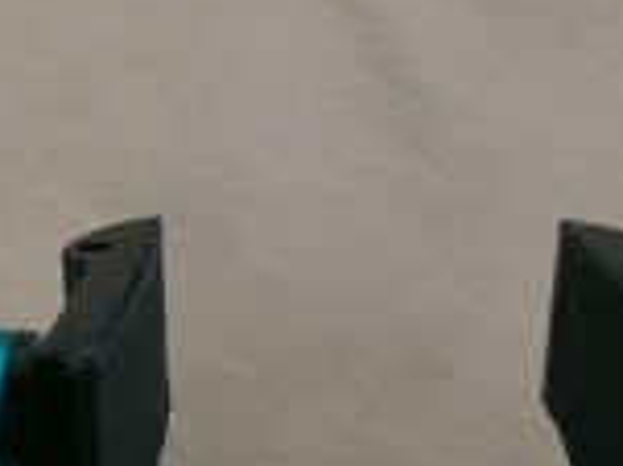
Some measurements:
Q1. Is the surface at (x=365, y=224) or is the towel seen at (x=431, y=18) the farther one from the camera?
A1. The towel seen at (x=431, y=18) is more distant.

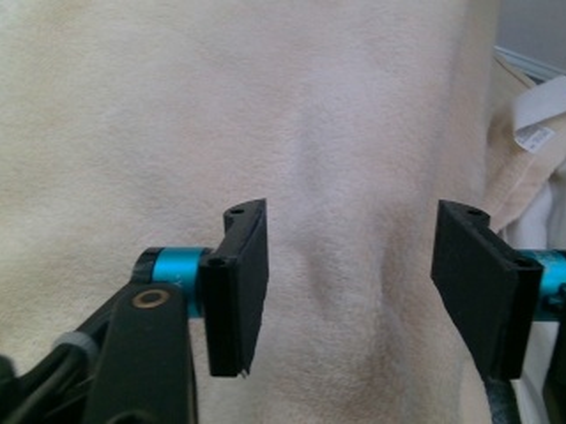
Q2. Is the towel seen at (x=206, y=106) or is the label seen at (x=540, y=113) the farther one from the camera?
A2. The label is more distant.

